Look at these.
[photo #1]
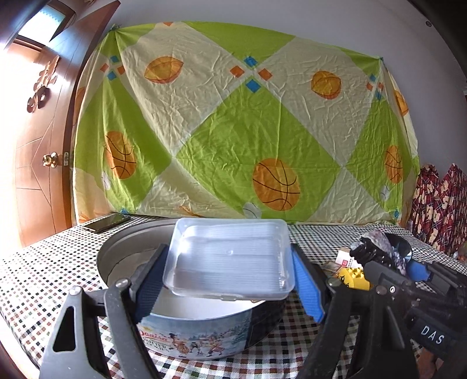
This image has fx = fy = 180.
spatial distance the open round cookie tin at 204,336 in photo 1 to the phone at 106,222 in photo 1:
19 inches.
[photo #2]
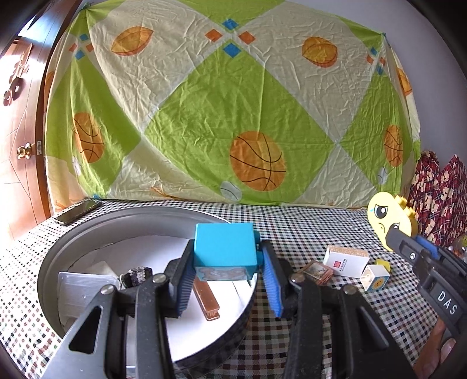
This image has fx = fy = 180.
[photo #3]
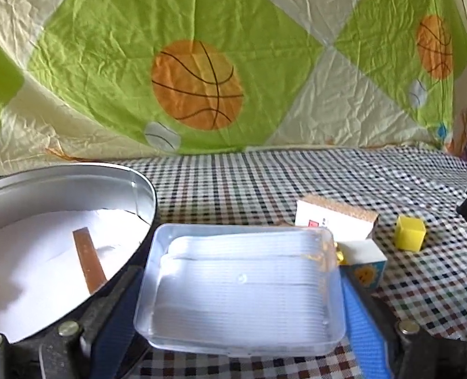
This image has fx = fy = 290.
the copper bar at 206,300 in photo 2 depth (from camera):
6 inches.
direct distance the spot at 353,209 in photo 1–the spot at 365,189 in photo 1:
4 inches.
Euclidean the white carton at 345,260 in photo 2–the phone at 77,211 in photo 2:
25 inches.
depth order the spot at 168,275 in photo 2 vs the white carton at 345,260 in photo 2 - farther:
The white carton at 345,260 in photo 2.
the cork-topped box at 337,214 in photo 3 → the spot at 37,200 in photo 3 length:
13 inches.
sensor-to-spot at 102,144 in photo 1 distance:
19 inches.
